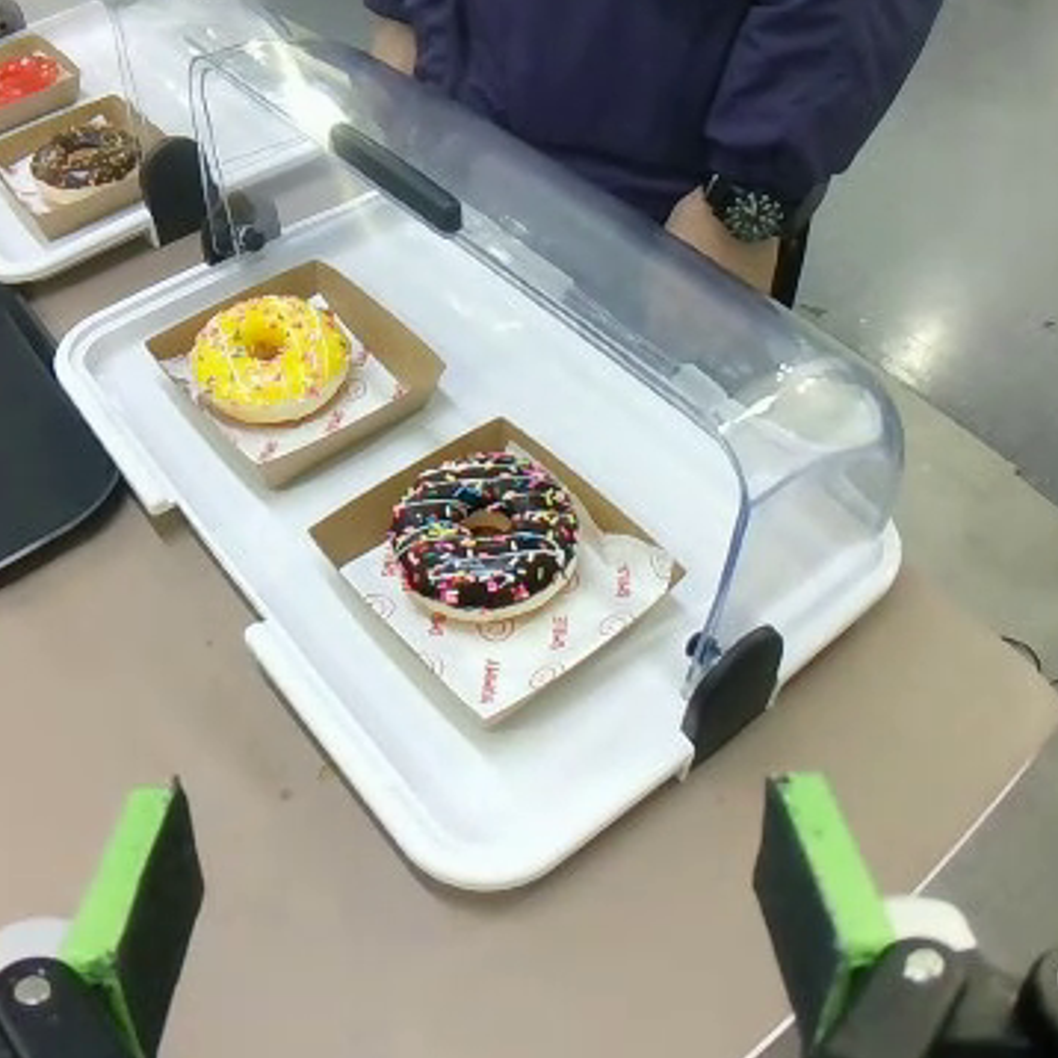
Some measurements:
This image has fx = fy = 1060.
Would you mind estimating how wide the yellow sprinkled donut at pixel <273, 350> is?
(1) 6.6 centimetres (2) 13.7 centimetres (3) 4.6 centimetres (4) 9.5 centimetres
(4) 9.5 centimetres
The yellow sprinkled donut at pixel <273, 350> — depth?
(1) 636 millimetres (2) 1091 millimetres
(1) 636 millimetres
